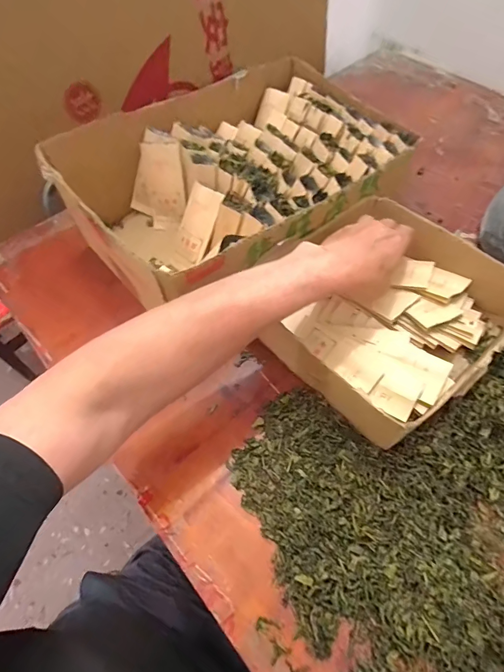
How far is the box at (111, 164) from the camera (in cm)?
51.2
